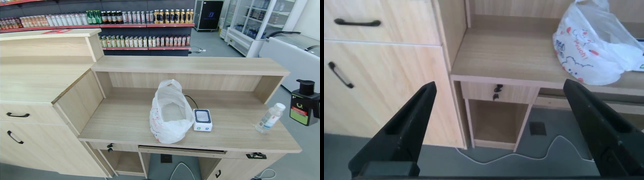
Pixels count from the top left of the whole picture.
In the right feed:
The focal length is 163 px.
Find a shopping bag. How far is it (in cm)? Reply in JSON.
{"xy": [593, 47], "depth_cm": 44.7}
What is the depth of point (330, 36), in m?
0.444
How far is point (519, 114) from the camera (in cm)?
81.1
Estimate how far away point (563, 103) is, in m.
0.582
